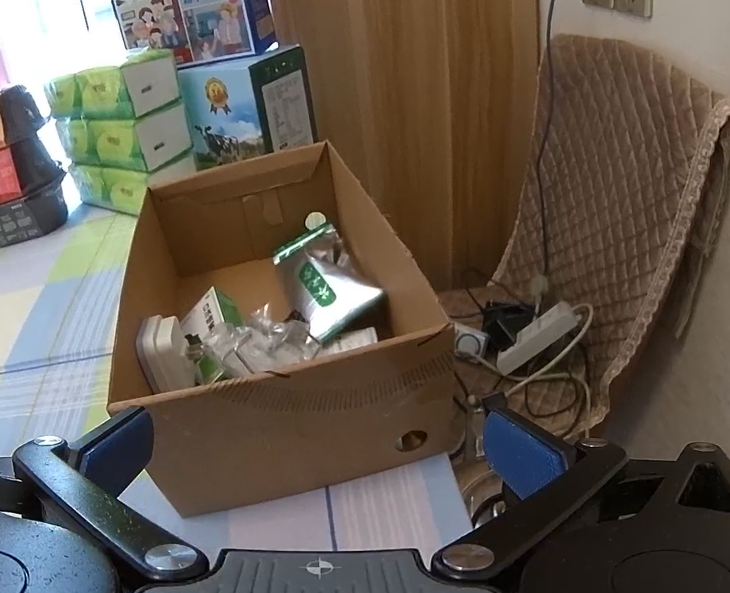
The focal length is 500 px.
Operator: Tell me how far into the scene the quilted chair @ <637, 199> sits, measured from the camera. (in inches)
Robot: 25 in.
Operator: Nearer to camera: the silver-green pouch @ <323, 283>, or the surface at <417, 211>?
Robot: The silver-green pouch @ <323, 283>.
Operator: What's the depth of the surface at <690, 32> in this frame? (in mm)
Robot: 502 mm.
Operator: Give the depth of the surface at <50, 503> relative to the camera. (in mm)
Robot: 65 mm.
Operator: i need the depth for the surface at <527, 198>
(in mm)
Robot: 911 mm.
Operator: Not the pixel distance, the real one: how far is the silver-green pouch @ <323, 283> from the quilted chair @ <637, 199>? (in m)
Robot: 0.47 m.
